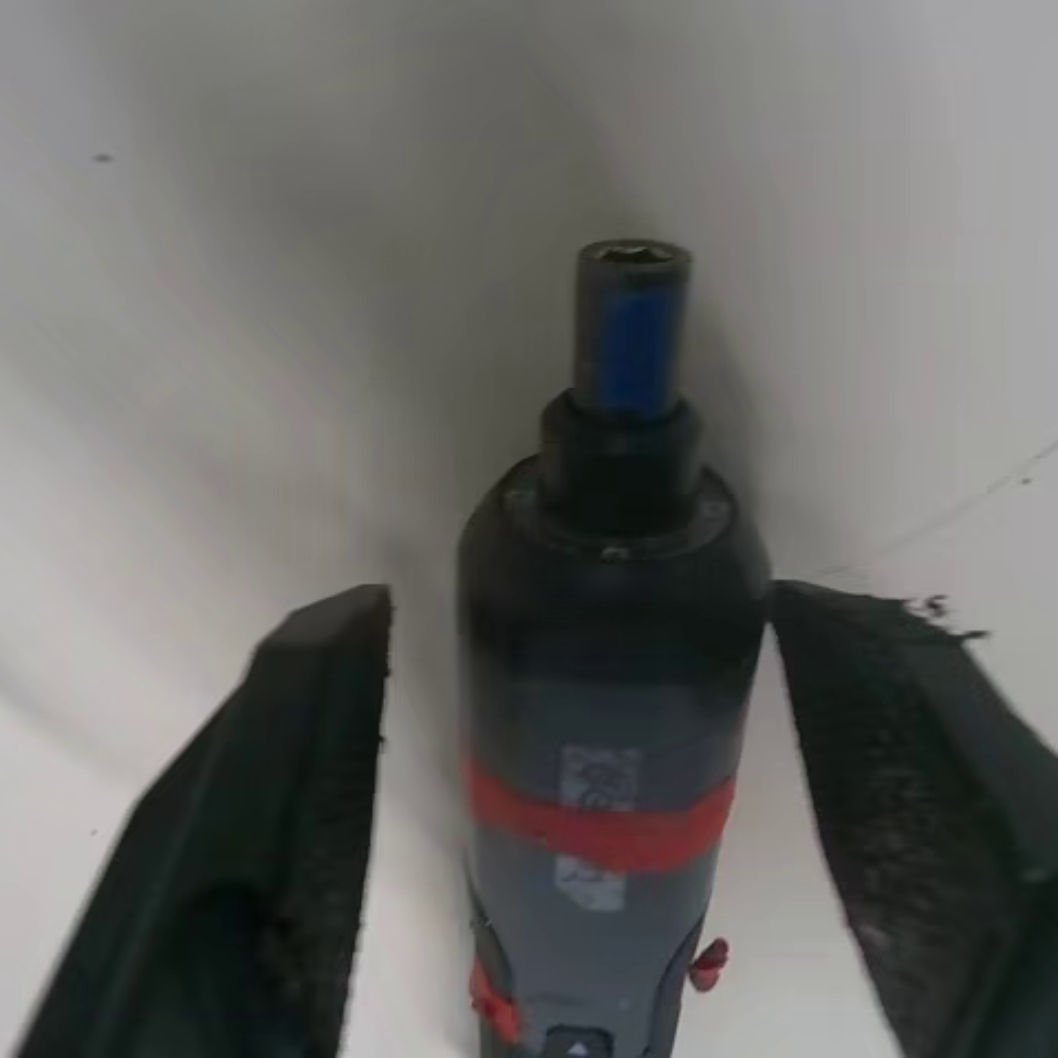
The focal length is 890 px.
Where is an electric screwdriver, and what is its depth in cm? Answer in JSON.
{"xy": [611, 560], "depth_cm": 8.1}
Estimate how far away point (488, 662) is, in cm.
8.9
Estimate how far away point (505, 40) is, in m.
0.076
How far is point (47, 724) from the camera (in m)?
0.128
